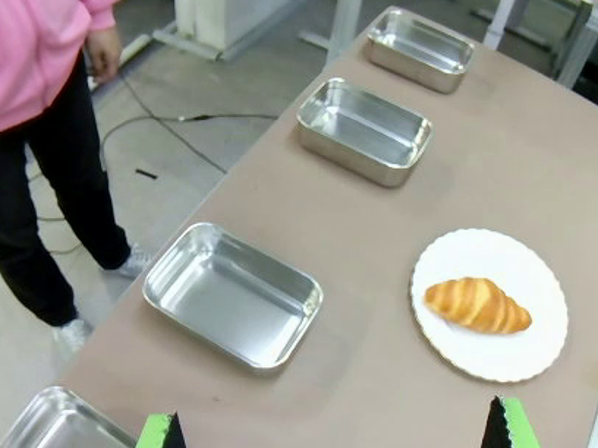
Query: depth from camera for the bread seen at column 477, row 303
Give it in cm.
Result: Roughly 62.3 cm.
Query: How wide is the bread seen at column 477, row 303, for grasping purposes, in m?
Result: Roughly 0.066 m.
